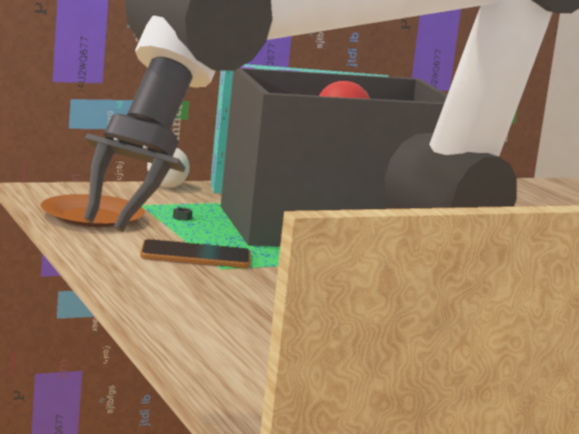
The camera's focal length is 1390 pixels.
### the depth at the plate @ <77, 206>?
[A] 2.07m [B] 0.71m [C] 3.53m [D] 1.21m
A

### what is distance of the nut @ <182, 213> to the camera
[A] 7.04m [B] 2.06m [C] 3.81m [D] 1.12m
B

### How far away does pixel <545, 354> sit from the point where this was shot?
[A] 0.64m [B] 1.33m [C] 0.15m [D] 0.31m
B

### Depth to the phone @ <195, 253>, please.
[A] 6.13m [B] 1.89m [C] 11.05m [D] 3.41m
B

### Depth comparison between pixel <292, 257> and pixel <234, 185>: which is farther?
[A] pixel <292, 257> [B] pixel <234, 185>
B

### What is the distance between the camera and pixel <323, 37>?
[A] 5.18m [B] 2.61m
B

